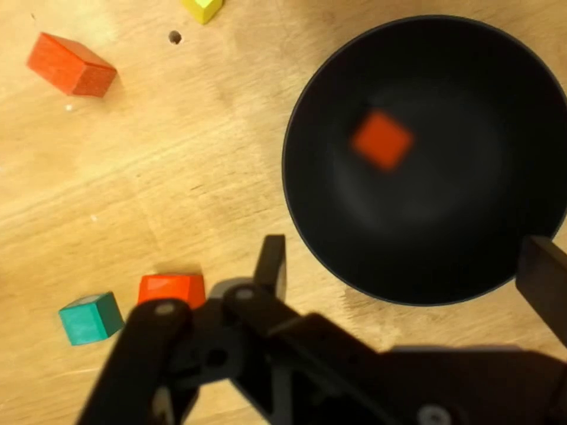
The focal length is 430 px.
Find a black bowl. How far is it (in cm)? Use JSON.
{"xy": [414, 229], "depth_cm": 31.9}
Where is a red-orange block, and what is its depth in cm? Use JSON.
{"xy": [79, 72], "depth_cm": 29.4}
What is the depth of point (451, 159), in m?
0.311
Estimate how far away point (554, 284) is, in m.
0.138
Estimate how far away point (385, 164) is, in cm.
30.2
